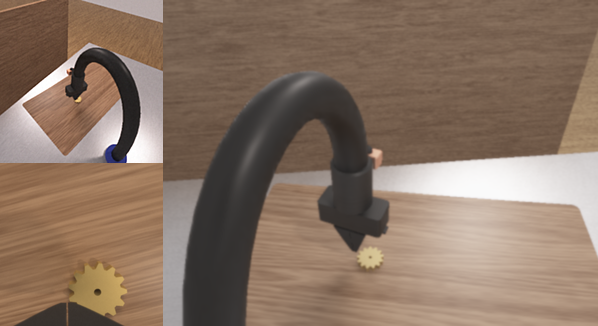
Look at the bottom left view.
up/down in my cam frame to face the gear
Up
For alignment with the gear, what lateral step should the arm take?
Right: 26 mm
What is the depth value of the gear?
161 mm
